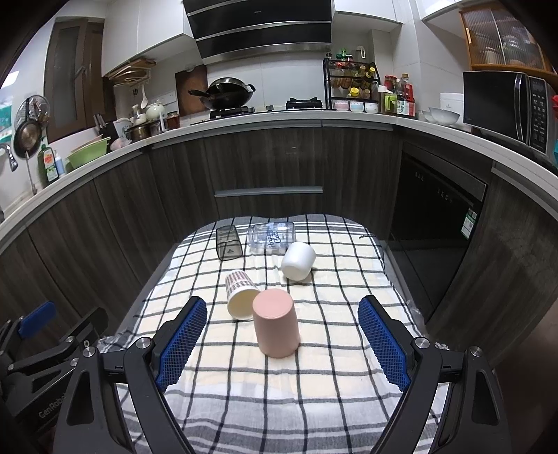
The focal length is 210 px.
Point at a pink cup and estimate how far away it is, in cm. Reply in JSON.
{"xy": [276, 323], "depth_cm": 27.5}
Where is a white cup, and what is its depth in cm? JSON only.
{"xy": [299, 259], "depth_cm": 44.5}
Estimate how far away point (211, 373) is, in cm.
29.2
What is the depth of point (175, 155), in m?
1.008
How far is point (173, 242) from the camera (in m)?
1.337
